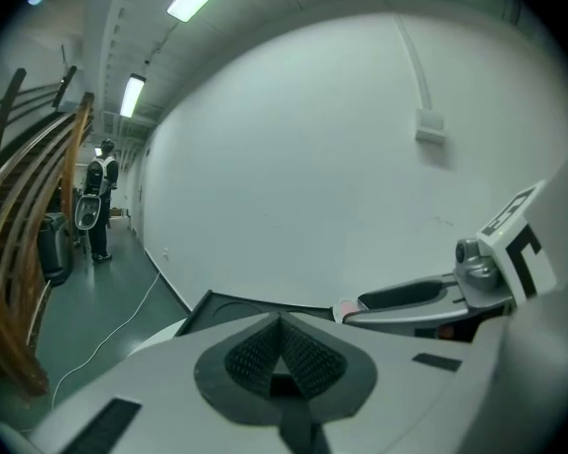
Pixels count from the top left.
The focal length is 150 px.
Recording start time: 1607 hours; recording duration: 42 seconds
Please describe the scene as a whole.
The photo is a wide, distorted view of an indoor space with a large pale wall, a greenish floor and bright ceiling lights. Pale and dark parts of a device fill the foreground, with a black-and-white marker on the right. On the left, curved wooden slats stand near a figure in dark clothing, and a thin white cable runs along the floor.
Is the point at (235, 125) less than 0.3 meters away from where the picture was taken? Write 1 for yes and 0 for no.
0
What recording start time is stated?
1607 hours
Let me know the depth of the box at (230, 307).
Its depth is about 0.224 meters.
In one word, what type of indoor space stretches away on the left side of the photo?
Corridor
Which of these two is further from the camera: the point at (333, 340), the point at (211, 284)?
the point at (211, 284)
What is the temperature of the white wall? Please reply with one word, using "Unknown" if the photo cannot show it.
Unknown
